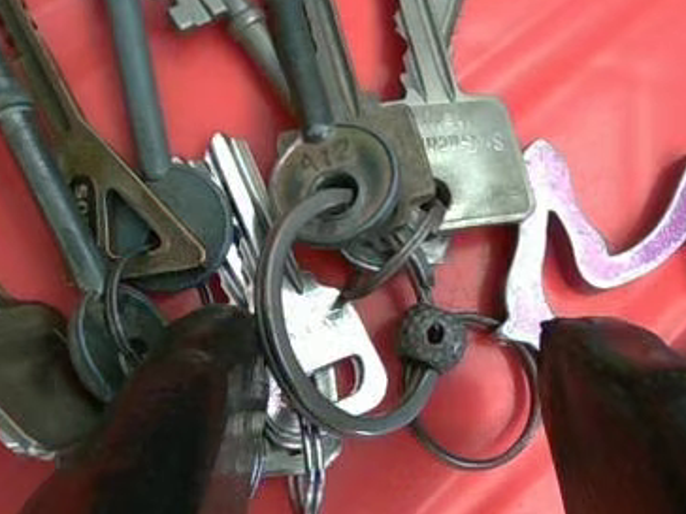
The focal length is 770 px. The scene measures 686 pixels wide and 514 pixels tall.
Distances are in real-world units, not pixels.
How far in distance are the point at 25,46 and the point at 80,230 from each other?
0.03 meters

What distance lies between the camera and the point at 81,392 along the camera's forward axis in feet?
0.33

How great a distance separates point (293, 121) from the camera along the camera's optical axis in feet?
0.40

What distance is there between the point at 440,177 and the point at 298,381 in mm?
39

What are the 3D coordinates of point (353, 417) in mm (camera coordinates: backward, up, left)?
(-103, -22, -1)

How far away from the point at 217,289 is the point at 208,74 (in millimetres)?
35

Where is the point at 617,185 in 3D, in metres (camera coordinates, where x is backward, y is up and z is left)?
(-0.133, 0.012, -0.048)

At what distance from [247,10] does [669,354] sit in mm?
79

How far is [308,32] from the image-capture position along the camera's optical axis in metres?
0.12

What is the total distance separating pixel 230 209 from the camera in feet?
0.38

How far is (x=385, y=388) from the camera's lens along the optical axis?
10.8 centimetres

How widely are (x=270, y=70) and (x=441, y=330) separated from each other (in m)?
0.05

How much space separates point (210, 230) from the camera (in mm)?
114

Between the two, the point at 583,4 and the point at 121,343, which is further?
the point at 583,4

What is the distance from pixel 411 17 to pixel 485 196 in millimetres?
33

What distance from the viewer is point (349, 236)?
111 mm

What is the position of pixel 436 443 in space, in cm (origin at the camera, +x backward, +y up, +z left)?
(-11.5, -2.9, -1.4)

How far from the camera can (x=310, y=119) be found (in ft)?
0.39

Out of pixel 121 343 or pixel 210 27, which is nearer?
pixel 121 343

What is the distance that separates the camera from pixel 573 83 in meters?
0.14

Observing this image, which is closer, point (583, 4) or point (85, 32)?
point (85, 32)
